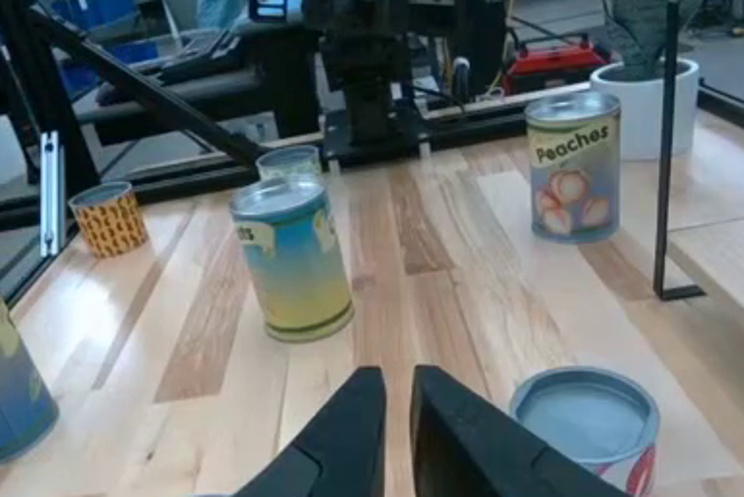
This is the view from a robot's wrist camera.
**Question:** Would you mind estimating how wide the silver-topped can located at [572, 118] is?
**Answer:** 63 mm.

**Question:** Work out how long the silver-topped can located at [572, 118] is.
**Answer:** 112 mm.

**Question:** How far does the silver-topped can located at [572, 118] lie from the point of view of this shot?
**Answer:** 441 mm.

